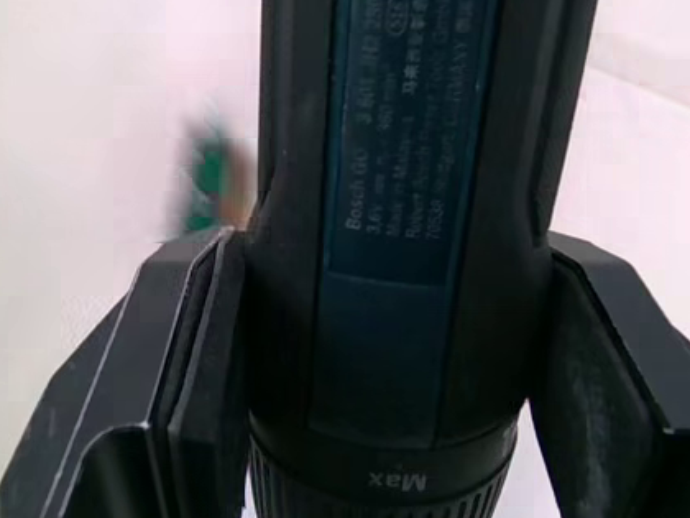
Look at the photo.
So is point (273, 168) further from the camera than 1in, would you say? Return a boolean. true
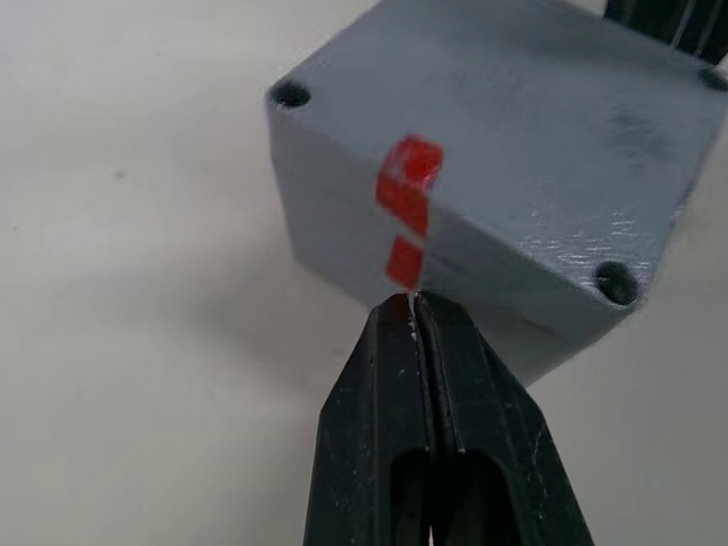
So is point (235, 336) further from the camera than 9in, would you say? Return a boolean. false
